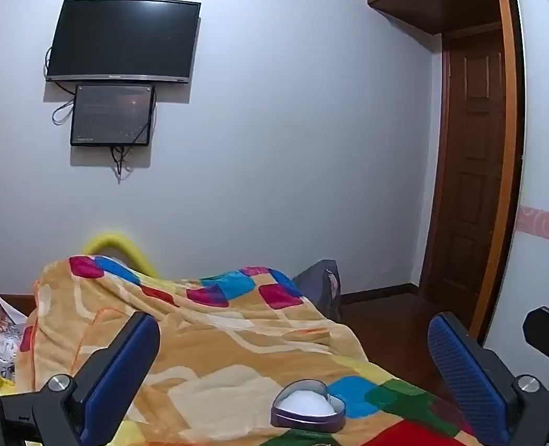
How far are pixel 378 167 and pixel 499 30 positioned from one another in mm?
1309

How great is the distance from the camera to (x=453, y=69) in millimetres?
1845

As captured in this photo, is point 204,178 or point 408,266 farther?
point 408,266

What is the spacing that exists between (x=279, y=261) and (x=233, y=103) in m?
0.91

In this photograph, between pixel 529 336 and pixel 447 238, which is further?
pixel 447 238

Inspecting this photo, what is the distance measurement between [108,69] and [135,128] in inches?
12.81

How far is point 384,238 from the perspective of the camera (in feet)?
7.00

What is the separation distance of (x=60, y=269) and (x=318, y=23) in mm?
1783

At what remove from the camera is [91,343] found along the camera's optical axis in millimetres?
560

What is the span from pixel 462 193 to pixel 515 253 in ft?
3.20

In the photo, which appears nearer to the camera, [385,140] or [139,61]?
[139,61]

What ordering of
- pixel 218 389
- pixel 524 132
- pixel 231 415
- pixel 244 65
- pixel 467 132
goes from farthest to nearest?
pixel 467 132, pixel 244 65, pixel 524 132, pixel 218 389, pixel 231 415

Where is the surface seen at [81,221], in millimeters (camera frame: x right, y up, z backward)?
(-956, 8, -1389)

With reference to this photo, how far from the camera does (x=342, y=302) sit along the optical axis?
6.906 ft

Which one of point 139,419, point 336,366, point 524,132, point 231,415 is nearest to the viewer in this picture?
point 139,419

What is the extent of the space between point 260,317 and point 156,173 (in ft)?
3.17

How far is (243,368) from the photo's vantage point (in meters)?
0.51

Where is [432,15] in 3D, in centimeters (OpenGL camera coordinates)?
(104.2, 140.4, -164.2)

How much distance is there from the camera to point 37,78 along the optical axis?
1.15 metres

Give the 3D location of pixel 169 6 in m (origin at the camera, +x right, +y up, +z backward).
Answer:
(-0.529, 1.054, -1.254)

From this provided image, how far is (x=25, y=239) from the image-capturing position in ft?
4.19

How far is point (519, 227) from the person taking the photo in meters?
0.99

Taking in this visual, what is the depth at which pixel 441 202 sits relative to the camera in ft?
6.75
